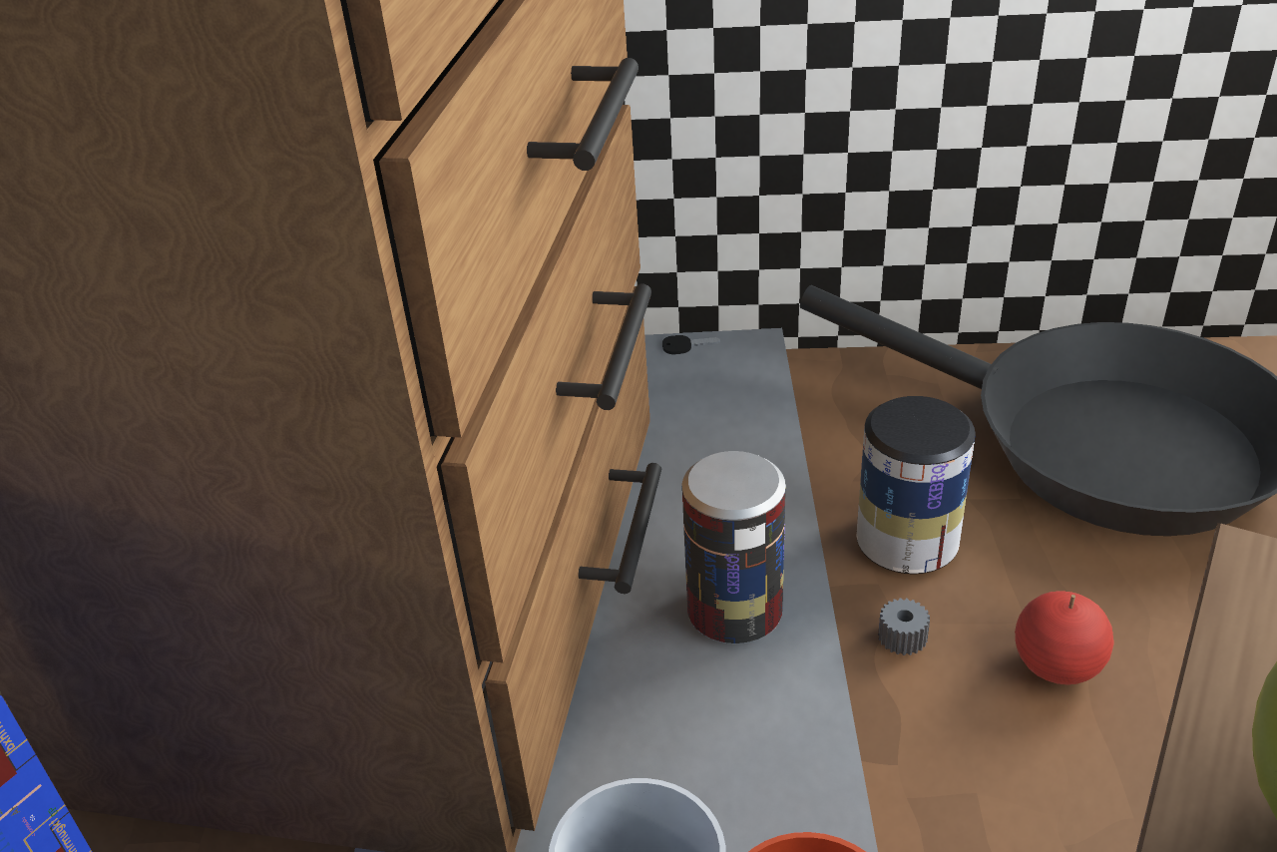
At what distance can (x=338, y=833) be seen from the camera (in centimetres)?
70.9

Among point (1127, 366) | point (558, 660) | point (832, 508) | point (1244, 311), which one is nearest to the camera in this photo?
point (558, 660)

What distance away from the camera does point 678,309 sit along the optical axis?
1315mm

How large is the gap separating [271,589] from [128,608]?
3.46 inches

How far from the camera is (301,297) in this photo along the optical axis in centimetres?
47.0

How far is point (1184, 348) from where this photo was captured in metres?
1.006

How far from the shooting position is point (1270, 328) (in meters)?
1.305

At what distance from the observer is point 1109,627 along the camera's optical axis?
762mm

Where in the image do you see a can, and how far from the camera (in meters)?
(734, 546), 0.763 meters

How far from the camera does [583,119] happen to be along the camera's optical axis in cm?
70.3

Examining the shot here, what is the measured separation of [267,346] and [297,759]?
28.4cm

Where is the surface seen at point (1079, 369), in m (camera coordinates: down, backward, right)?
(-0.048, -1.028, 0.375)

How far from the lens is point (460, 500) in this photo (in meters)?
0.547

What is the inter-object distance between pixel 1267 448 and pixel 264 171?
802 mm

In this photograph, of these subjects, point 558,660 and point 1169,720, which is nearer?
point 1169,720

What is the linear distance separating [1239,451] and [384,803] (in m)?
0.695

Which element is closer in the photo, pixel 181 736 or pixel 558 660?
pixel 181 736

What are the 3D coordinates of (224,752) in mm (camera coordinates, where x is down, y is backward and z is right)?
(183, -678, -231)
